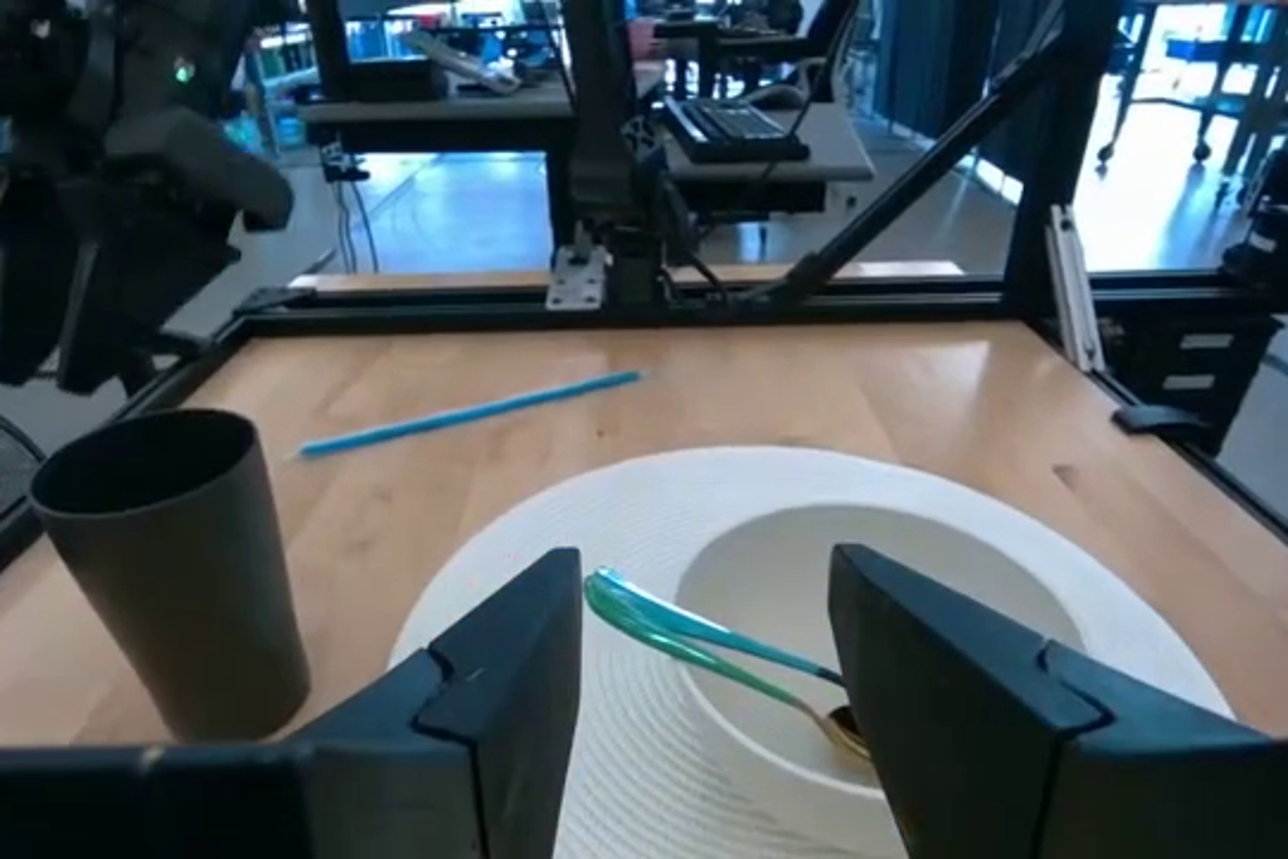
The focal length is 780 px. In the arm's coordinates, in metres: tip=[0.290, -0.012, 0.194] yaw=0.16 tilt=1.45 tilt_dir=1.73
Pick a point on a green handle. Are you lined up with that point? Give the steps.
Green handle: pixel (609, 607)
Spot straight below the gripper: below the picture
Error right in the picture ≈ -0.018 m
Error up in the picture ≈ 0.111 m
Picture right, in the arm's axes = (cos(yaw), sin(yaw)) = (cos(0.16), sin(0.16)) = (0.987, 0.159)
Picture up, in the arm's axes = (-sin(yaw), cos(yaw)) = (-0.159, 0.987)
Move = error right · picture right + error up · picture up = -0.018 · (0.987, 0.159) + 0.111 · (-0.159, 0.987) = (-0.035, 0.107) m
Goal = tip + move = (0.290, -0.012) + (-0.035, 0.107) = (0.255, 0.095) m
Distance to move = √((-0.035)² + 0.107²) = 0.113 m
Lined up (within 0.02 m)? 0.113 ≥ 0.02, so no
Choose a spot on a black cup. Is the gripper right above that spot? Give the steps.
Black cup: pixel (141, 476)
Spot straight below the gripper: below the picture
Error right in the picture ≈ -0.213 m
Error up in the picture ≈ 0.185 m
Picture right, in the arm's axes = (cos(yaw), sin(yaw)) = (cos(0.16), sin(0.16)) = (0.987, 0.159)
Picture up, in the arm's axes = (-sin(yaw), cos(yaw)) = (-0.159, 0.987)
Move = error right · picture right + error up · picture up = -0.213 · (0.987, 0.159) + 0.185 · (-0.159, 0.987) = (-0.240, 0.149) m
Goal = tip + move = (0.290, -0.012) + (-0.240, 0.149) = (0.050, 0.137) m
Distance to move = √((-0.240)² + 0.149²) = 0.282 m
Lined up (within 0.02 m)? 0.282 ≥ 0.02, so no
